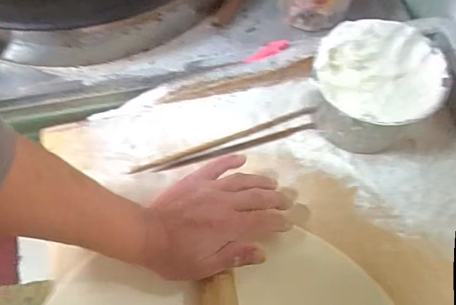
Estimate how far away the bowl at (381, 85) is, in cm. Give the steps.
Opposite edges: (313, 77), (451, 77)
Physical span ≈ 15.1 cm
Span in pixels = 451 - 313 = 138 px
Focal length ≈ 420 px
Distance from the camera = focal length × physical span / span in pixels = 420 × 15.1 / 138 = 46.0 cm
